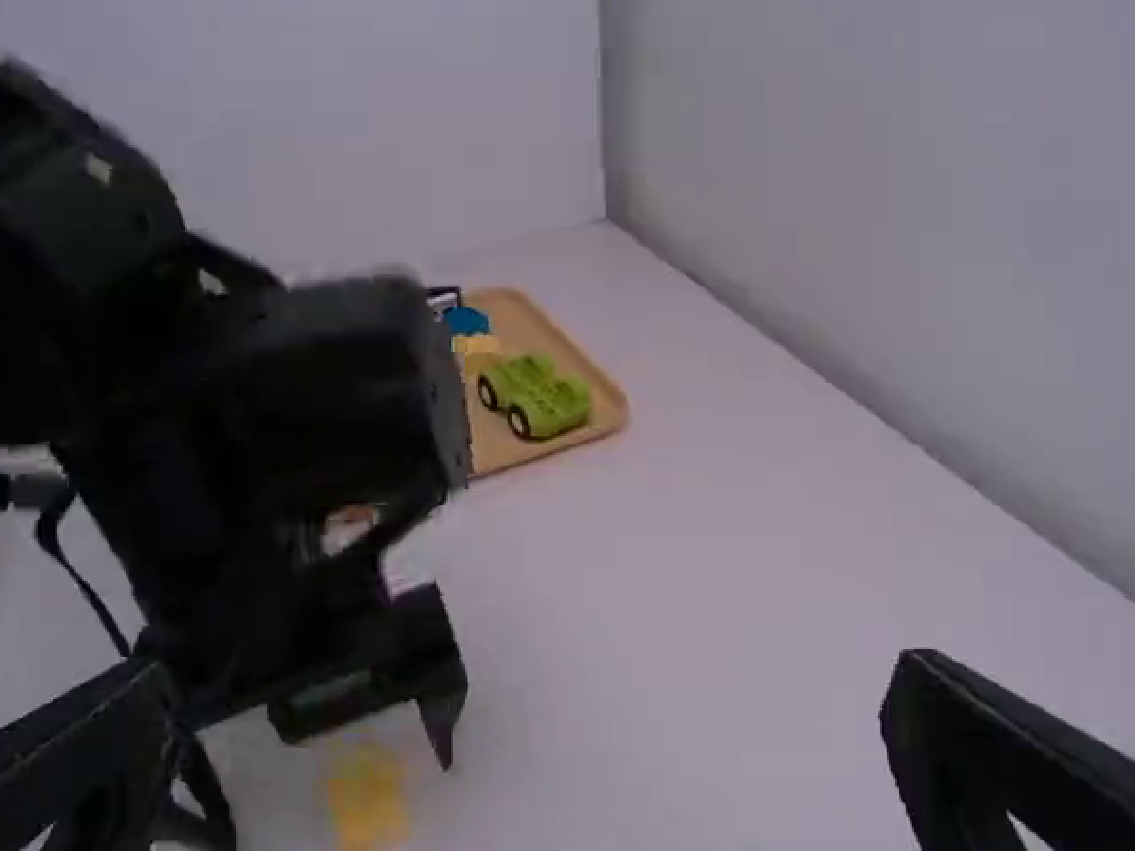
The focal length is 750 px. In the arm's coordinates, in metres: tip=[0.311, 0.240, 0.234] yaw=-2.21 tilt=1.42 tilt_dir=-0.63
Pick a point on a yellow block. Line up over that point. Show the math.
Yellow block: pixel (366, 804)
Where the gripper would land: below the picture
Offset right in the picture ≈ -0.101 m
Offset up in the picture ≈ 0.133 m
Picture right, in the arm's axes = (cos(yaw), sin(yaw)) = (cos(-2.21), sin(-2.21)) = (-0.597, -0.803)
Picture up, in the arm's axes = (-sin(yaw), cos(yaw)) = (0.803, -0.597)
Move = offset right × picture right + offset up × picture up = -0.101 × (-0.597, -0.803) + 0.133 × (0.803, -0.597) = (0.167, 0.002) m
Target = tip + move = (0.311, 0.240) + (0.167, 0.002) = (0.478, 0.242) m
Distance to move = √(0.167² + 0.002²) = 0.167 m
Lined up before moving (within 0.02 m)? 0.167 ≥ 0.02, so no
